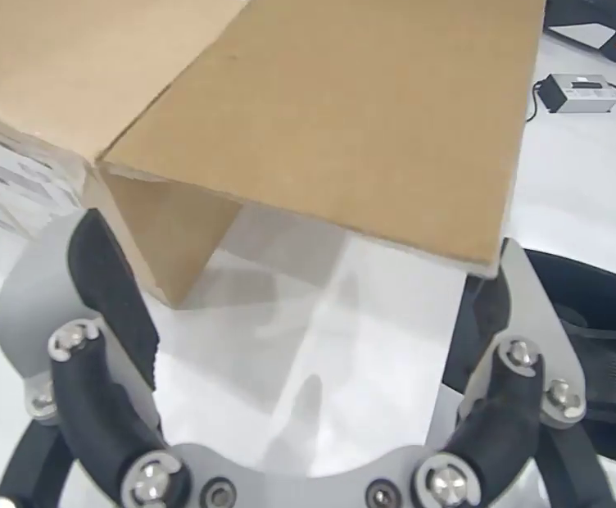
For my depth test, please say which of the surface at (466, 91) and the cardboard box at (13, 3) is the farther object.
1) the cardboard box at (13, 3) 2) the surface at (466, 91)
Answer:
1) the cardboard box at (13, 3)
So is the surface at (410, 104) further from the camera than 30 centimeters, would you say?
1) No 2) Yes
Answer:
1) No
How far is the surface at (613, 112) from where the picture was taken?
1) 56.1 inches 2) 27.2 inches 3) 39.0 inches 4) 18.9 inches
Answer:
1) 56.1 inches
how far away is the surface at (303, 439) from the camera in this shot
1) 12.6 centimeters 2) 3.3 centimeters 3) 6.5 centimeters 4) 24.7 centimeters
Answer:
4) 24.7 centimeters
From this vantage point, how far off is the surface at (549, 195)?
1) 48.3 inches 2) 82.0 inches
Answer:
1) 48.3 inches
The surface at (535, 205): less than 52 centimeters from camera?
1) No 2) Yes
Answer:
1) No
